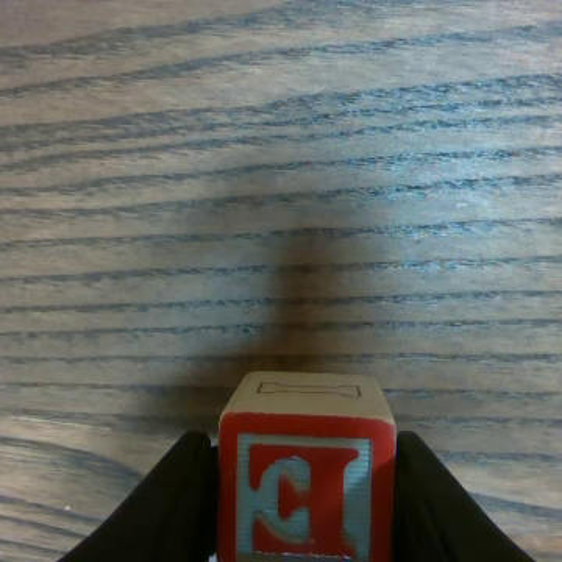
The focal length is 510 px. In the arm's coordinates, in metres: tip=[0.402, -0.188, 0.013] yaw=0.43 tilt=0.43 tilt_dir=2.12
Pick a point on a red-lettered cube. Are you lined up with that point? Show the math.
Red-lettered cube: at (306, 467)
Where the gripper would land: (283, 461)
Offset right in the picture ~ 0.005 m
Offset up in the picture ~ 0.006 m
Picture right, in the arm's axes = (cos(yaw), sin(yaw)) = (cos(0.43), sin(0.43)) = (0.909, 0.417)
Picture up, in the arm's axes = (-sin(yaw), cos(yaw)) = (-0.417, 0.909)
Move = offset right * picture right + offset up * picture up = 0.005 * (0.909, 0.417) + 0.006 * (-0.417, 0.909) = (0.002, 0.008) m
Goal = tip + move = (0.402, -0.188) + (0.002, 0.008) = (0.404, -0.180) m
Distance to move = sqrt(0.002**2 + 0.008**2) = 0.008 m
Lined up (within 0.02 m)? 0.008 < 0.02, so yes
